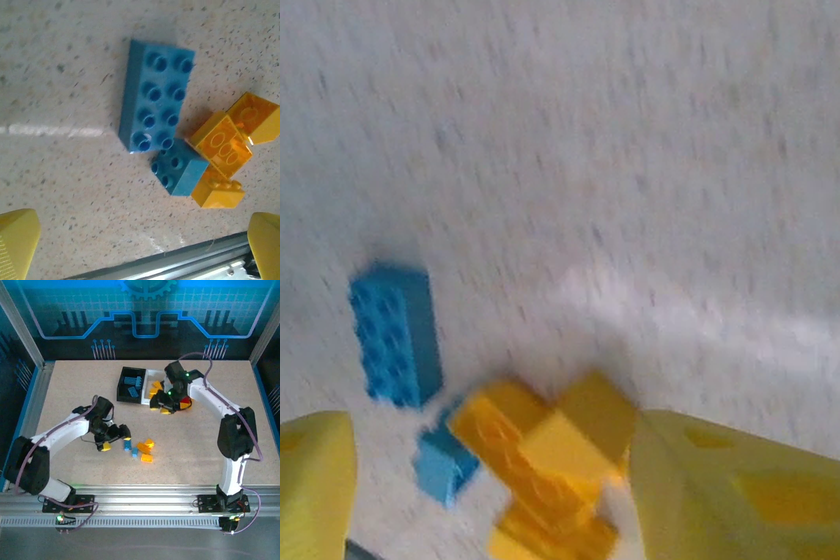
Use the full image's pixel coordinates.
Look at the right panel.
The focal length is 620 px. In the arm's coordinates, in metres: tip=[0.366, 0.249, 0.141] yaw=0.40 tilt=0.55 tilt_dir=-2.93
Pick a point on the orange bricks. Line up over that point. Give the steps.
Orange bricks: pixel (543, 458)
Spot straight below the gripper: (699, 194)
Offset right in the image ≈ -0.040 m
Offset up in the image ≈ -0.104 m
Image right, in the arm's axes = (cos(yaw), sin(yaw)) = (cos(0.40), sin(0.40)) = (0.921, 0.389)
Image up, in the arm's axes = (-sin(yaw), cos(yaw)) = (-0.389, 0.921)
Move = offset right · image right + offset up · image up = -0.040 · (0.921, 0.389) + (-0.104) · (-0.389, 0.921) = (0.004, -0.111) m
Goal = tip + move = (0.366, 0.249) + (0.004, -0.111) = (0.370, 0.138) m
Distance to move = √(0.004² + (-0.111)²) = 0.111 m
Lined up before moving (within 0.02 m)? 0.111 ≥ 0.02, so no
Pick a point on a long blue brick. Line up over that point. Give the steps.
Long blue brick: pixel (395, 332)
Spot straight below the gripper: (699, 194)
Offset right in the image ≈ -0.116 m
Offset up in the image ≈ -0.078 m
Image right, in the arm's axes = (cos(yaw), sin(yaw)) = (cos(0.40), sin(0.40)) = (0.921, 0.389)
Image up, in the arm's axes = (-sin(yaw), cos(yaw)) = (-0.389, 0.921)
Move = offset right · image right + offset up · image up = -0.116 · (0.921, 0.389) + (-0.078) · (-0.389, 0.921) = (-0.076, -0.117) m
Goal = tip + move = (0.366, 0.249) + (-0.076, -0.117) = (0.290, 0.132) m
Distance to move = √((-0.076)² + (-0.117)²) = 0.140 m
Lined up before moving (within 0.02 m)? 0.140 ≥ 0.02, so no
